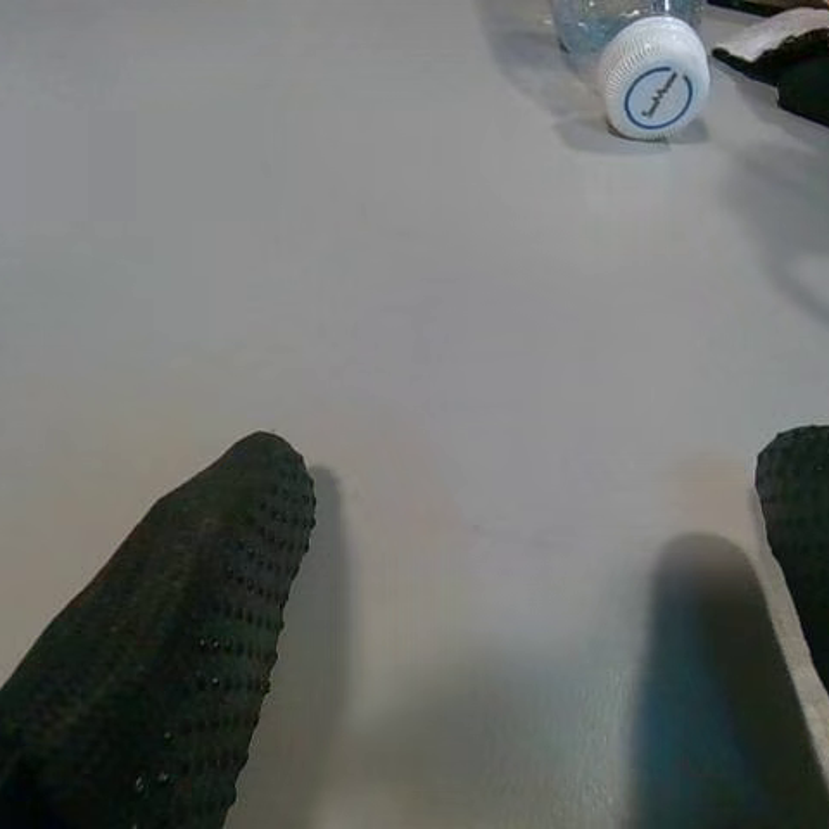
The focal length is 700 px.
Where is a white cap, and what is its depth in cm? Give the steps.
Location: (653, 68)
Edge pixels: (601, 95), (707, 59)
Apparent span = sqrt((707 - 601)^2 + (95 - 59)^2) = 112 px
Physical span: about 3.0 cm
Distance = focal length * physical span / apparent span = 700 * 3.0 / 112 = 18.8 cm
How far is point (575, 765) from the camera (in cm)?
8.3
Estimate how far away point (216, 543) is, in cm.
6.8
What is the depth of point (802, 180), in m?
0.19
